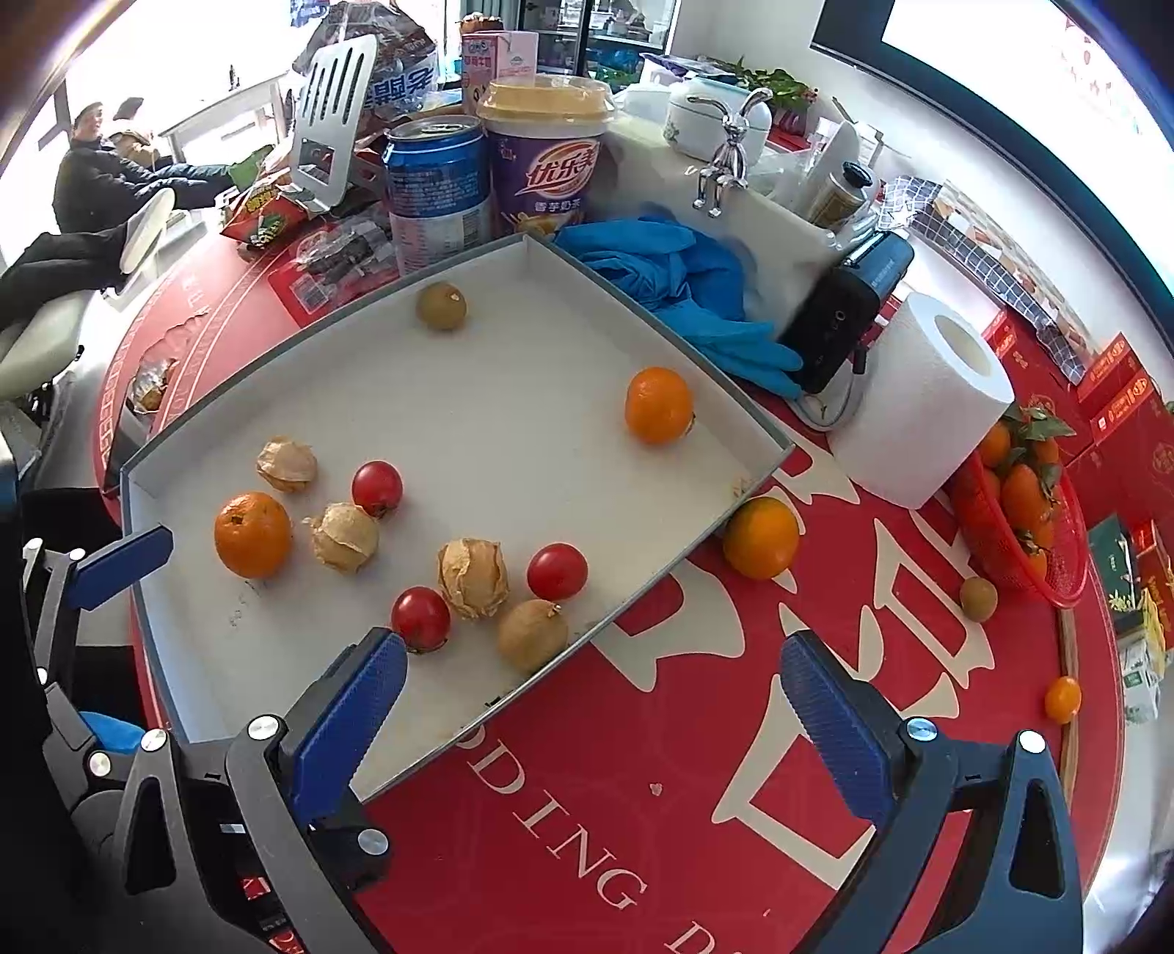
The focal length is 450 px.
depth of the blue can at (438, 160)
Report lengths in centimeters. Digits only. 18.1
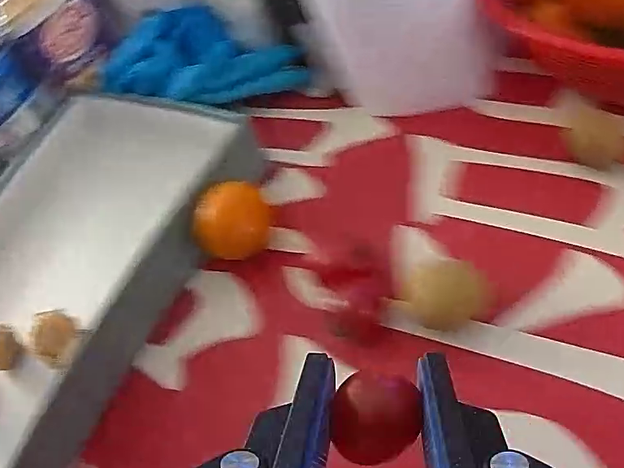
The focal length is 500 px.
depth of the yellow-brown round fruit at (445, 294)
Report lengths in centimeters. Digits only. 16.7
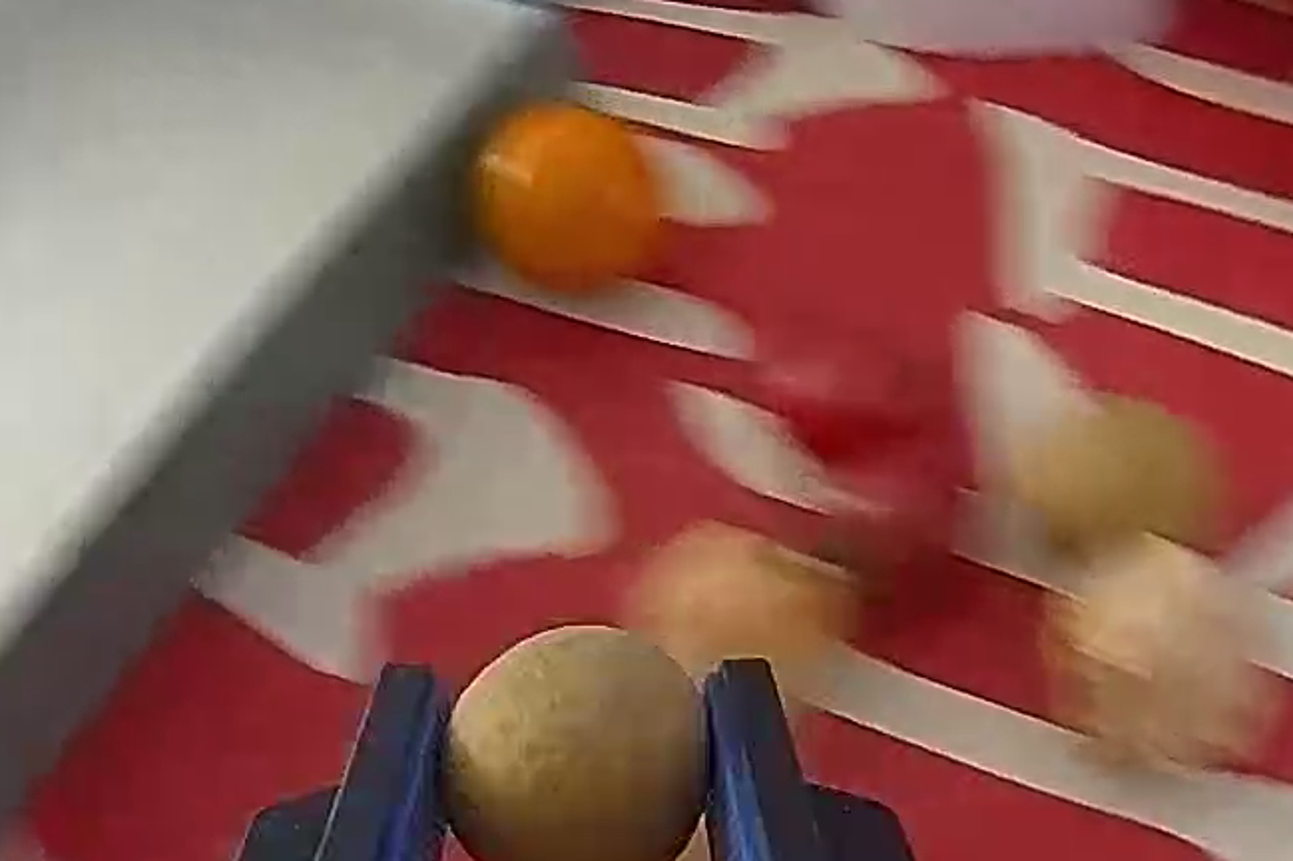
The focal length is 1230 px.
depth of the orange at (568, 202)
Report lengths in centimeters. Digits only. 20.3
